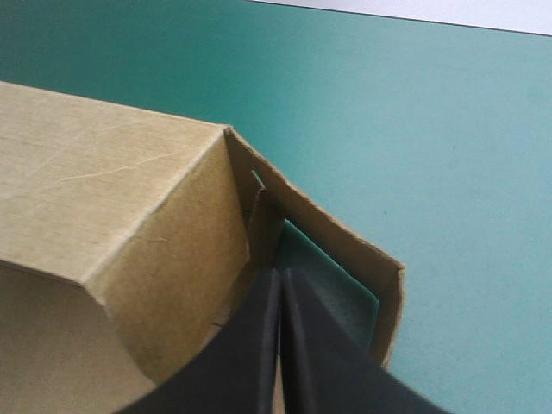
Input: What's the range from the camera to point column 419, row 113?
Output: about 0.402 metres
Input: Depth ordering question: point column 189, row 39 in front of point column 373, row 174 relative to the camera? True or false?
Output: false
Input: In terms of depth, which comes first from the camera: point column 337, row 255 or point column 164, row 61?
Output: point column 337, row 255
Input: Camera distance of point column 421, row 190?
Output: about 0.375 metres
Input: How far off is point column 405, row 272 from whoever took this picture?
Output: about 0.343 metres
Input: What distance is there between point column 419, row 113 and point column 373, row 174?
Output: about 0.076 metres
